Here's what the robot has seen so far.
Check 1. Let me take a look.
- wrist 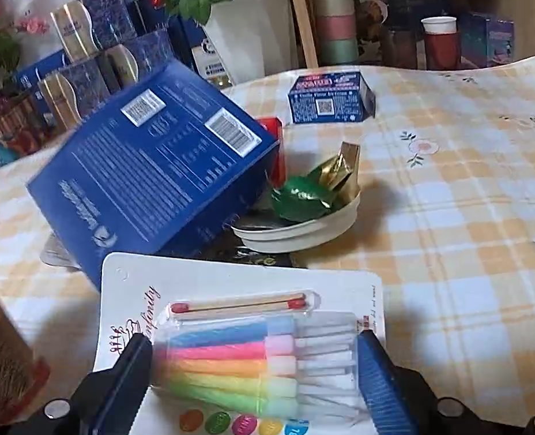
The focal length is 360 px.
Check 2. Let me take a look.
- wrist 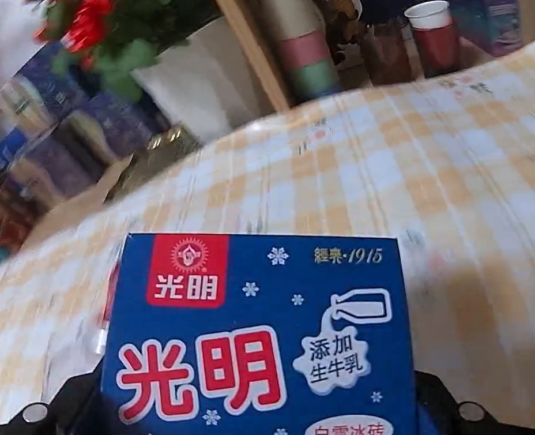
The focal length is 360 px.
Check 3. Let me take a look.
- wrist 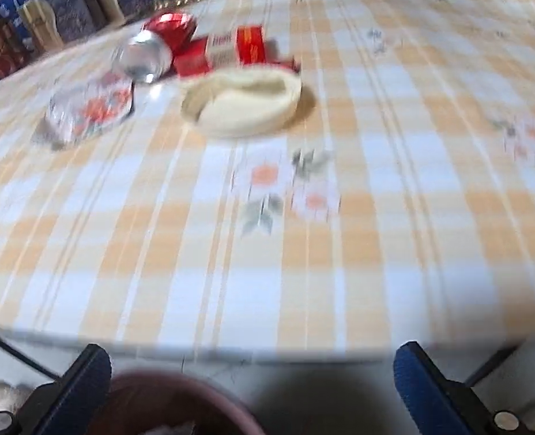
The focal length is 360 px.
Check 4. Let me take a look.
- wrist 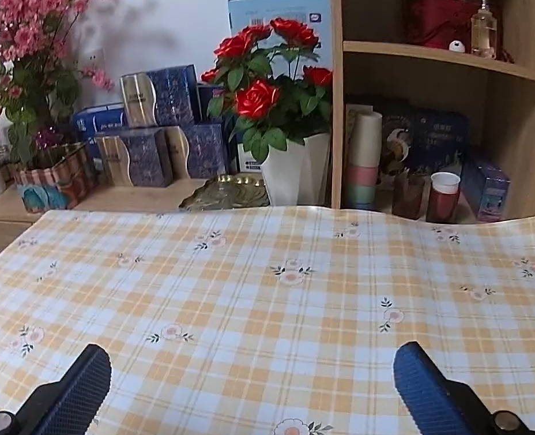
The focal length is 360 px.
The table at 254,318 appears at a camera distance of 49.5 cm.
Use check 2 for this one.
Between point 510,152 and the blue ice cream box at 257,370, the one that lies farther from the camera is point 510,152.
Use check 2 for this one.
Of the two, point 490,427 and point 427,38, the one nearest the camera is point 490,427.
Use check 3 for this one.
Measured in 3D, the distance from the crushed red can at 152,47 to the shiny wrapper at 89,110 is 9.4 cm.
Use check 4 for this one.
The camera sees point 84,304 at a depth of 53.0 cm.
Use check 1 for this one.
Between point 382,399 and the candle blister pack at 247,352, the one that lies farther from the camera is the candle blister pack at 247,352.
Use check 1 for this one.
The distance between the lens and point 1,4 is 77.2 cm.
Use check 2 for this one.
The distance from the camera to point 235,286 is 9.3 cm.
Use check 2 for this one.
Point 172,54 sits 39.8 cm from the camera.
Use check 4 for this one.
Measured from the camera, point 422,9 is 66.3 cm away.
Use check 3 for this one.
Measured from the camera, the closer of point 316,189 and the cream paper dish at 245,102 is point 316,189.
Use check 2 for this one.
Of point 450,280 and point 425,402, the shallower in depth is point 425,402.
